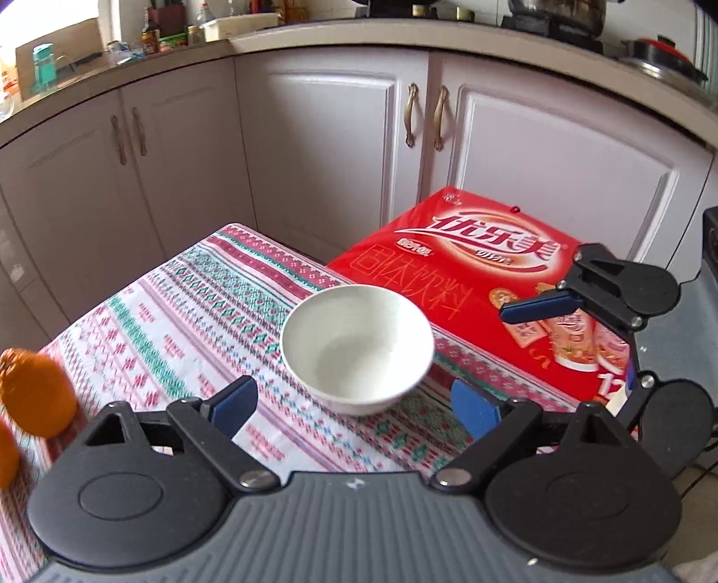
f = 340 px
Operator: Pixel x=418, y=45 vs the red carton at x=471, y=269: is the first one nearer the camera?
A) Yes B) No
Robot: B) No
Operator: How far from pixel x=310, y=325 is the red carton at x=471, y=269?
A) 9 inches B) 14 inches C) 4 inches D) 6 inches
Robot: A) 9 inches
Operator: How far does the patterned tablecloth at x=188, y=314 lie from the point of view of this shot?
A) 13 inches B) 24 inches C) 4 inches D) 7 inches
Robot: A) 13 inches
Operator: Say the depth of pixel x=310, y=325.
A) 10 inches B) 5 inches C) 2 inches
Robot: A) 10 inches
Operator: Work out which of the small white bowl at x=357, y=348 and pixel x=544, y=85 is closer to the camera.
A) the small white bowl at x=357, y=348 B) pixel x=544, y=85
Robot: A) the small white bowl at x=357, y=348
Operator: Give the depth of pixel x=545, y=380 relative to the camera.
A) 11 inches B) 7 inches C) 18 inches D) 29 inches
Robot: A) 11 inches
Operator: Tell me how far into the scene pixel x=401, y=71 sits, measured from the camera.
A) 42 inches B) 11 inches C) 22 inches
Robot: C) 22 inches
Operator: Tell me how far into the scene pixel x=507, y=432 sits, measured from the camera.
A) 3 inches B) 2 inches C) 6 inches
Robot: A) 3 inches
